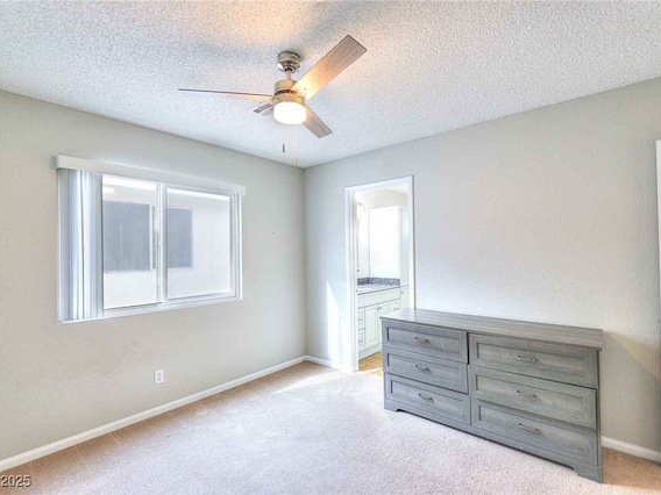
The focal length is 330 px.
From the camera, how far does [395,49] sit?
6.09 feet

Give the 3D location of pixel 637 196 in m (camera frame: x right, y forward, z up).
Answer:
(2.08, 2.22, 0.34)

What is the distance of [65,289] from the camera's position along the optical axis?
8.40 ft

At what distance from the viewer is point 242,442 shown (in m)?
2.50

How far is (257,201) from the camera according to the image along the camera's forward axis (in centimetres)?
387

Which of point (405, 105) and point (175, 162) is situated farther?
point (175, 162)

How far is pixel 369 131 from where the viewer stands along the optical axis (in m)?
3.13

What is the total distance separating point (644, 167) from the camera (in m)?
2.20

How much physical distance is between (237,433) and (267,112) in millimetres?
2372

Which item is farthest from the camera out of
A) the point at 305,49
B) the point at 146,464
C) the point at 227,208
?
the point at 227,208

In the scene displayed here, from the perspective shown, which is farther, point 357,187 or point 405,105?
point 357,187

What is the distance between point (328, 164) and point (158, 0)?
8.99 ft

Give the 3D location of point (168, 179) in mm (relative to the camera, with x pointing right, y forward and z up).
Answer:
(-1475, 3080, 621)

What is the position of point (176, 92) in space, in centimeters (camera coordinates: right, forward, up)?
(-107, 236, 109)

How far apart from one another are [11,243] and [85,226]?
431 millimetres

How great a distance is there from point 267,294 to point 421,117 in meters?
2.52

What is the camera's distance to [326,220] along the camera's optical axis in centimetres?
417

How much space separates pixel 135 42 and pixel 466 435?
3.32m

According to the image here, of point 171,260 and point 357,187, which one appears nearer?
point 171,260

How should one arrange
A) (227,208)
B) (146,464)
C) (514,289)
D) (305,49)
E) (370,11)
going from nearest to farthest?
(370,11) → (305,49) → (146,464) → (514,289) → (227,208)

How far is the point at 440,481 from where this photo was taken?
202cm

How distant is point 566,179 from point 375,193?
129 inches

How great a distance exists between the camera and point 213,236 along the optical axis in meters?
3.58
